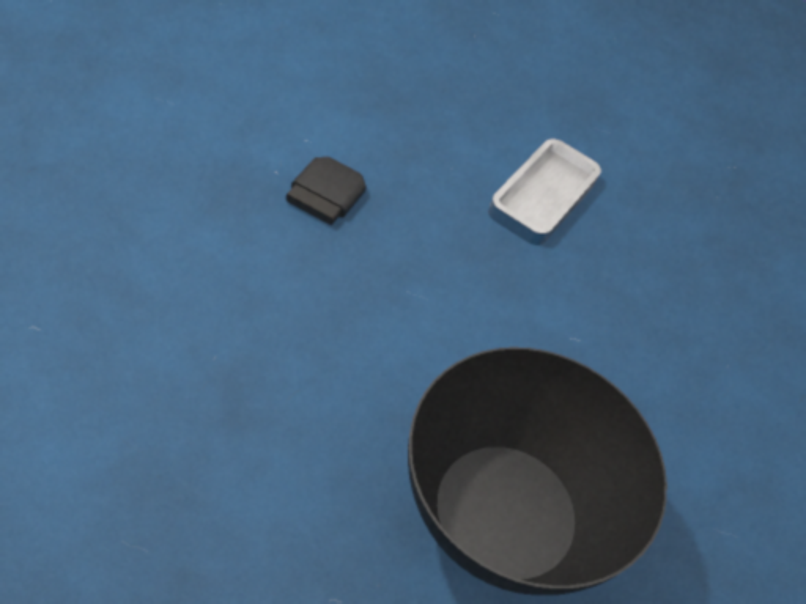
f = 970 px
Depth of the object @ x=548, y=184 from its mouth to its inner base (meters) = 0.008
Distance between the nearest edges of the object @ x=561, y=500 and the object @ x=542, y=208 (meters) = 0.132
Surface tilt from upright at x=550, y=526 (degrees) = 90
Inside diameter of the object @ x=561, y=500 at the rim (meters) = 0.117
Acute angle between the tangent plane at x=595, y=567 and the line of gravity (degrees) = 25
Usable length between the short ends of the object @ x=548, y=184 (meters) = 0.074
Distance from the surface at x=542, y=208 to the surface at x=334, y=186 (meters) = 0.133
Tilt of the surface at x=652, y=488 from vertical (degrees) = 11
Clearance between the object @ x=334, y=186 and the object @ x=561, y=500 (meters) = 0.147
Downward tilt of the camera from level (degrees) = 52
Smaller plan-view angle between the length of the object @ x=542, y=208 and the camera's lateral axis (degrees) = 55
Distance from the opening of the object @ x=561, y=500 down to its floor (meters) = 0.056
